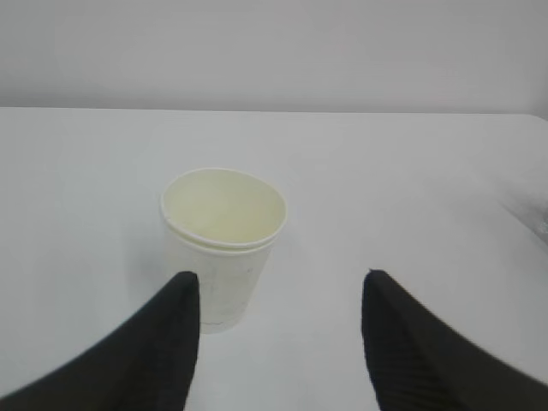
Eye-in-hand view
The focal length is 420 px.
Looking at the paper cup at pixel (223, 244) and the spot at pixel (131, 169), the one further back is the spot at pixel (131, 169).
In camera coordinates, the spot at pixel (305, 330) has a depth of 276 mm.
The segment joining the paper cup at pixel (223, 244) and the spot at pixel (131, 169) has a length of 207 mm.
The range from the camera to the spot at pixel (220, 111) is 517 mm.
The estimated depth of the spot at pixel (448, 131) from the camera is 610 mm.
The range from the camera to the spot at pixel (535, 233) is 432 mm.
From the viewpoint of this photo, the spot at pixel (182, 300) is 96 mm away.
